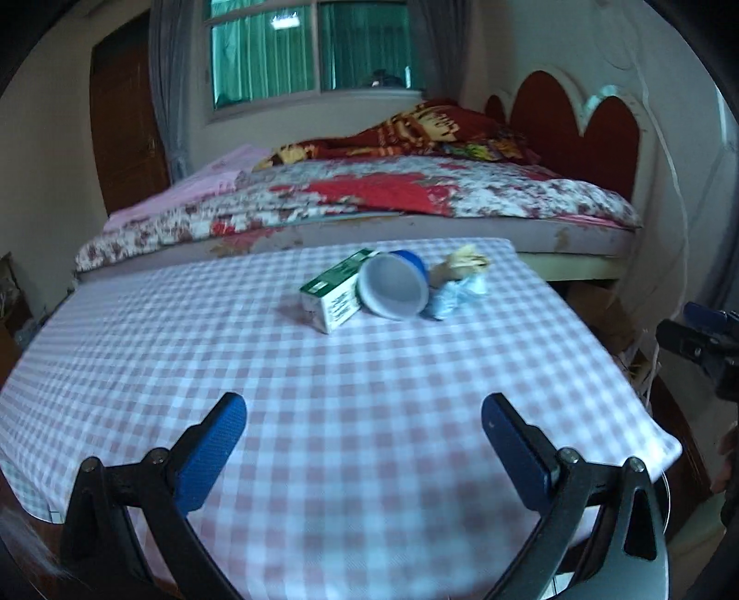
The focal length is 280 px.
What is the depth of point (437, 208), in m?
0.565
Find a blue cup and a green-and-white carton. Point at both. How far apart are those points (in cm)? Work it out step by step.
Blue cup: at (395, 286), depth ≈ 33.2 cm
Green-and-white carton: at (335, 296), depth ≈ 31.6 cm
Difference across the image ≈ 7.1 cm
Depth difference = 33.2 − 31.6 = 1.6 cm
Total distance = √(difference across the image² + depth difference²) = √(7.1² + 1.6²) = 7.3 cm
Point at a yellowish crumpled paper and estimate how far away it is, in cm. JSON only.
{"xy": [467, 263], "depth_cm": 31.0}
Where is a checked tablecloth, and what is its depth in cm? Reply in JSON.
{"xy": [351, 406], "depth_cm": 24.8}
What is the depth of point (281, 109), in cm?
150.3
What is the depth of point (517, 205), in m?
0.571
